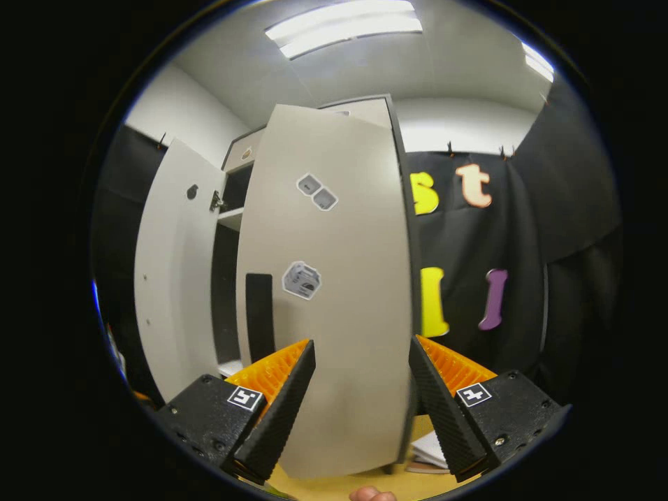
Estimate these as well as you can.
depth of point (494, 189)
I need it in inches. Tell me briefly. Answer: 29.2 inches or so.
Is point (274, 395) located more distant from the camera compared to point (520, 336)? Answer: no
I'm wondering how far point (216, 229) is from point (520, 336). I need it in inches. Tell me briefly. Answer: Somewhere around 49.5 inches.
